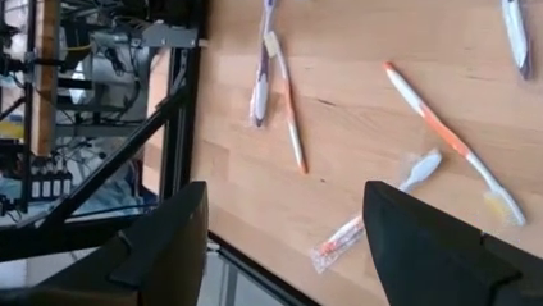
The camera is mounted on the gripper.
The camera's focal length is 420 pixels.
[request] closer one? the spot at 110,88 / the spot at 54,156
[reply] The spot at 54,156.
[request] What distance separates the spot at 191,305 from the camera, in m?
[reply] Looks like 0.1m.
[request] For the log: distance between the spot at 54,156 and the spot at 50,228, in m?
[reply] Estimated: 1.4m.
